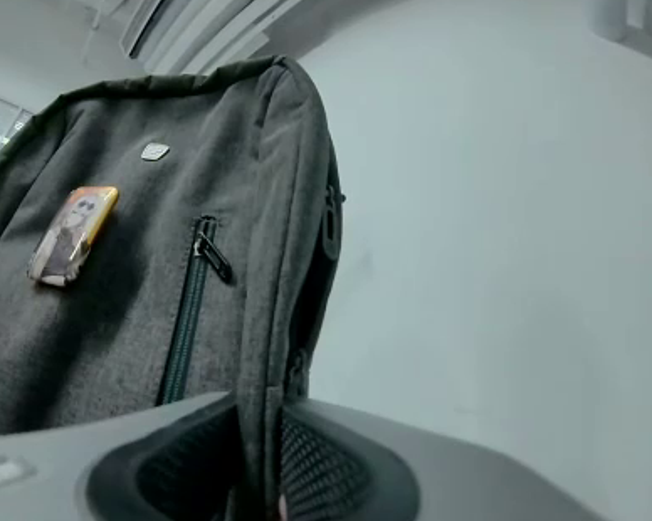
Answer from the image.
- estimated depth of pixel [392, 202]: 0.715 m.
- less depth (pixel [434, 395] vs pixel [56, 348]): Pixel [56, 348].
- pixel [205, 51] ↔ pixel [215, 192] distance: 1.921 m.
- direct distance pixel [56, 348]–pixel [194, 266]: 0.099 m.
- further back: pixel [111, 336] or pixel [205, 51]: Pixel [205, 51].
